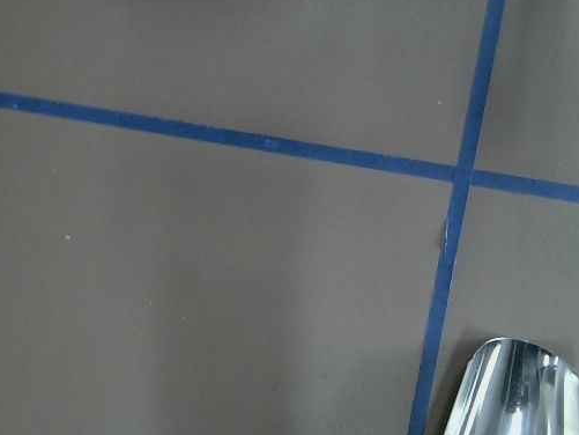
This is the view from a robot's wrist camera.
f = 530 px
From the viewpoint of this photo, the point at (52, 319) is 35.3 centimeters away.
The direct distance between the metal scoop @ (517, 430) and the point at (477, 200) works out to 14.0 centimeters.
The metal scoop @ (517, 430) is at a depth of 31.1 centimeters.
The estimated depth of the point at (277, 78) from the camera is 33.5 centimeters.
Looking through the camera, the point at (199, 120) is about 34.1 centimeters away.
The camera is separated from the point at (477, 200) by 32.5 centimeters.
The point at (15, 213) appears at a camera distance of 35.4 centimeters.
The camera depth at the point at (312, 78) is 33.3 centimeters.
